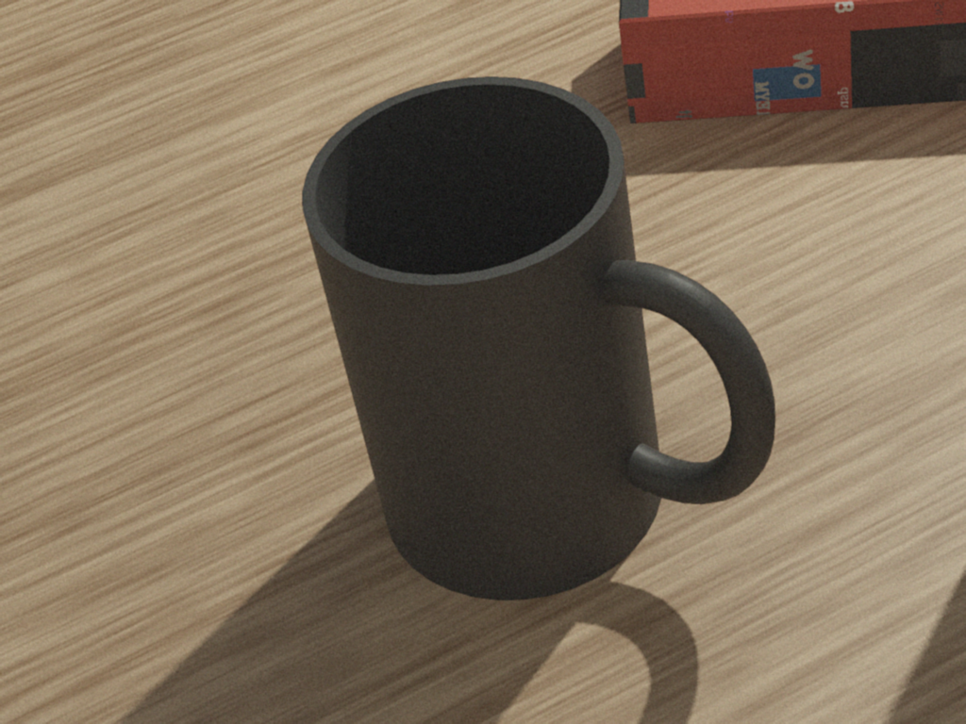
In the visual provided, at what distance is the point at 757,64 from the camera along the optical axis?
23.39 inches

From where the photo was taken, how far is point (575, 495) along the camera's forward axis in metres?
0.47

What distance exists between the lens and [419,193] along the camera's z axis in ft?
1.58

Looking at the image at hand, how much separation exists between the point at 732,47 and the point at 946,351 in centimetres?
11.9

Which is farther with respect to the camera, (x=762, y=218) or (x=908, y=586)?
(x=762, y=218)

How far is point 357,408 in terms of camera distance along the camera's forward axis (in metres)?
0.47

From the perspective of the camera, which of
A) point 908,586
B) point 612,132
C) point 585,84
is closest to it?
point 612,132

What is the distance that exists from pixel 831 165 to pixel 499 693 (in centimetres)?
20.2

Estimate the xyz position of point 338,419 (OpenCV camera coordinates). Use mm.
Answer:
(-39, 15, 541)

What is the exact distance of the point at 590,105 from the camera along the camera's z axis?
0.45 meters

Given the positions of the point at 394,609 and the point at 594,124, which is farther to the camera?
the point at 394,609

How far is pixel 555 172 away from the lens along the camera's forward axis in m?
0.48

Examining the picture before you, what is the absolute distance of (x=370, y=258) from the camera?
482 millimetres

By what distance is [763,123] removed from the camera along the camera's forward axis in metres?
0.60

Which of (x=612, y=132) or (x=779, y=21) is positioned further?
(x=779, y=21)

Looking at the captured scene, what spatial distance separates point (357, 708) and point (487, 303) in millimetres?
110

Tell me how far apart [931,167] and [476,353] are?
0.20 meters

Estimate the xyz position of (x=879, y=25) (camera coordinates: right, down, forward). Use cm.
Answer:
(11.3, -9.6, 58.2)

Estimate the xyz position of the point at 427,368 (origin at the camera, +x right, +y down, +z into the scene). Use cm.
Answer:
(-1.2, 0.1, 43.6)

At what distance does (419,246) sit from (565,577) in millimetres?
87

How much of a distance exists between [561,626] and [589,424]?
55mm

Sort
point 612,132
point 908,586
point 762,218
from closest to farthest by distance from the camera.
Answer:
point 612,132 < point 908,586 < point 762,218

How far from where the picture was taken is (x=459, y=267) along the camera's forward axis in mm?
502
